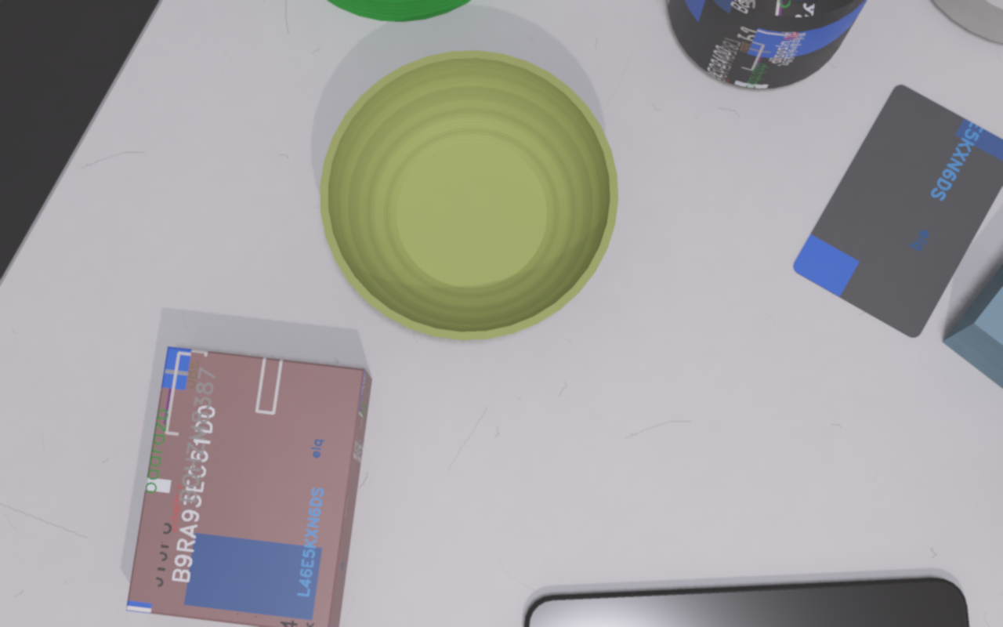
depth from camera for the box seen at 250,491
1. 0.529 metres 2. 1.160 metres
1

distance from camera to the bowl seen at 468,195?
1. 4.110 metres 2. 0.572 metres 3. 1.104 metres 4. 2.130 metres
2

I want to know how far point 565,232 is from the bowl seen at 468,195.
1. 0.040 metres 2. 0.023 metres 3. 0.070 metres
1

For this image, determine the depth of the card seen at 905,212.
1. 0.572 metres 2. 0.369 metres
1

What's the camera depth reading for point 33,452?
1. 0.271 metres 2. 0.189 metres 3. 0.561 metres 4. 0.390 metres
3

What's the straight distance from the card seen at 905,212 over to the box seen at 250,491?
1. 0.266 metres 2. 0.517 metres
1

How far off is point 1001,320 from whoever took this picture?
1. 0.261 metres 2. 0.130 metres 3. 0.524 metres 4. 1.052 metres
3

